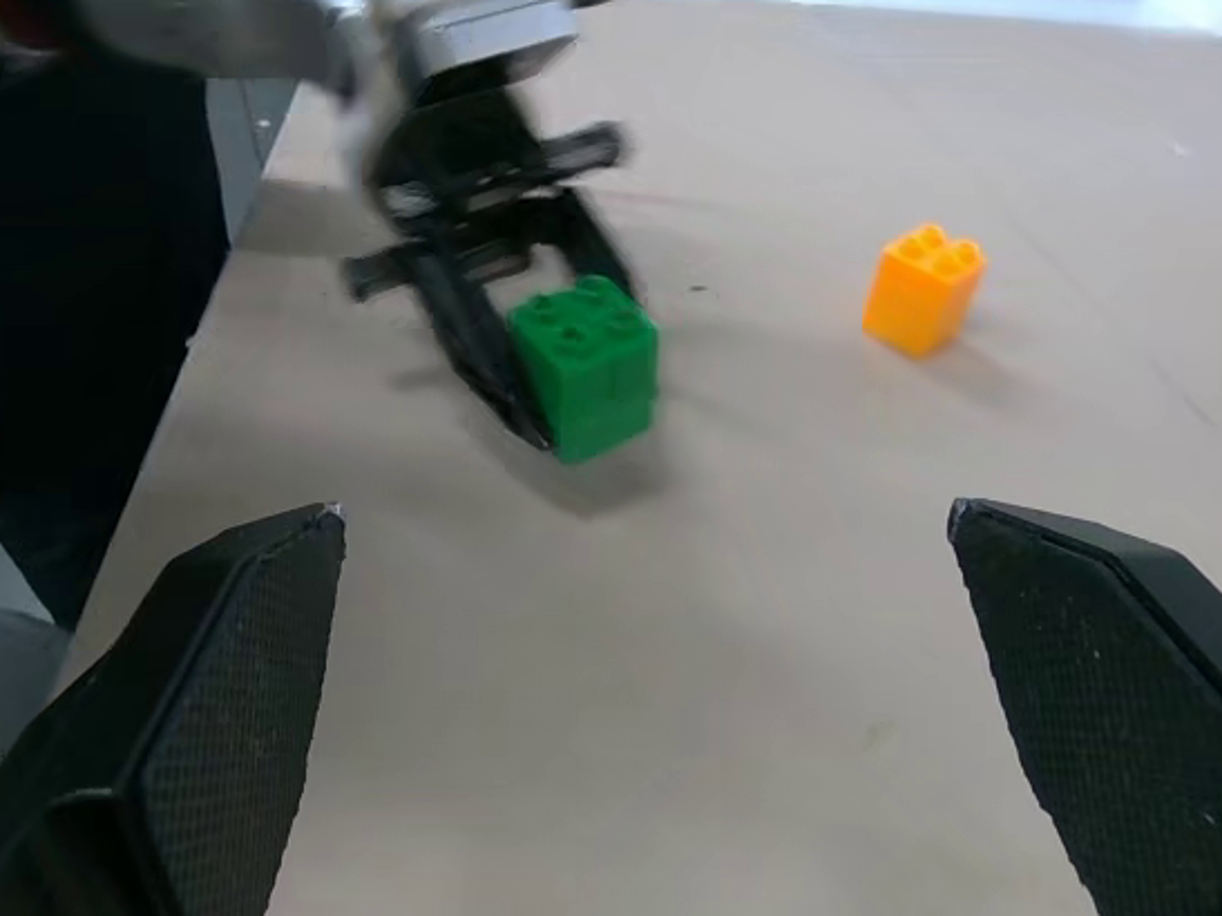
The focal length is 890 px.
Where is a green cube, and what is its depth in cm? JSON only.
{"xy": [584, 340], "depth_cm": 26.1}
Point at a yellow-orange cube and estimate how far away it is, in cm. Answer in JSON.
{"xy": [930, 273], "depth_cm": 33.8}
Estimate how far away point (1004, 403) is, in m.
0.34
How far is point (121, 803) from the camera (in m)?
0.06
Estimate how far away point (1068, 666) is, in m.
0.08
